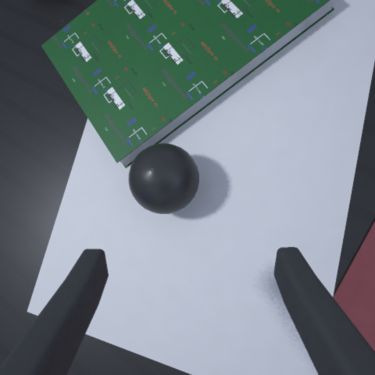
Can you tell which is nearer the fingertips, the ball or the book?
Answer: The ball.
